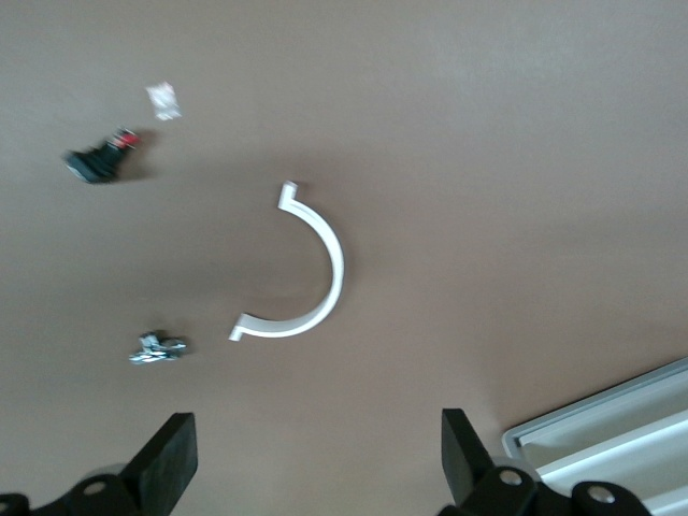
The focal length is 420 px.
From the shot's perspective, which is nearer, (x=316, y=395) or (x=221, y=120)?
(x=221, y=120)

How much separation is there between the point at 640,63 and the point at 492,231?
7.86 inches

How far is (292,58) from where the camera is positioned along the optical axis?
39.4 cm

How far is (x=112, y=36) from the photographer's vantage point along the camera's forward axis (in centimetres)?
39.3

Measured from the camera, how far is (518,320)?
1.572 ft

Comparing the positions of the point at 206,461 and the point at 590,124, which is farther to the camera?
the point at 206,461

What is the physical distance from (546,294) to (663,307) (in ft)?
0.438

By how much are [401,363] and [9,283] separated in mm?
479

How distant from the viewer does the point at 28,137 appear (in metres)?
0.430

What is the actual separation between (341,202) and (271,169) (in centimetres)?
8.0

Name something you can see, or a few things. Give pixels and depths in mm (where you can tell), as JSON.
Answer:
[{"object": "white half ring", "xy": [338, 269]}, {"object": "red button", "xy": [103, 160], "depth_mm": 405}]

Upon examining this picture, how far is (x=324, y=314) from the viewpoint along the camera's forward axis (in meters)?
0.468

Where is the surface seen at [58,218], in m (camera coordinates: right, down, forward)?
(-0.322, -0.049, 0.461)

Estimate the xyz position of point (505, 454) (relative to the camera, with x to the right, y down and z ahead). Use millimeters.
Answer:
(209, 253, 546)

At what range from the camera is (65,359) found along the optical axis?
52.6cm

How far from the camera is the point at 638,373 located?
19.53 inches

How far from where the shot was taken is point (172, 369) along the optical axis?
1.718ft
